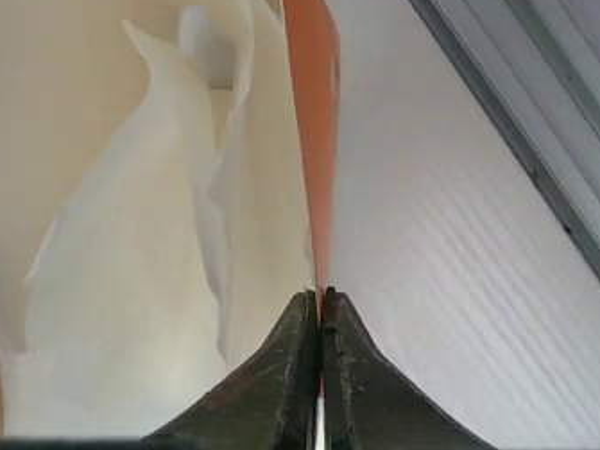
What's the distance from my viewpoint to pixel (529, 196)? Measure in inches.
Around 9.1 inches
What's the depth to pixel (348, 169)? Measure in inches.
Around 9.2 inches
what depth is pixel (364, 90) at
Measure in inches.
Around 9.2 inches
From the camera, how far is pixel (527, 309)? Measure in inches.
Around 9.1 inches
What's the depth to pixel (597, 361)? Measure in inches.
Around 9.1 inches
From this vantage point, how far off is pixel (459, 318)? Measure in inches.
Around 9.2 inches
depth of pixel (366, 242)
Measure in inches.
Around 9.3 inches
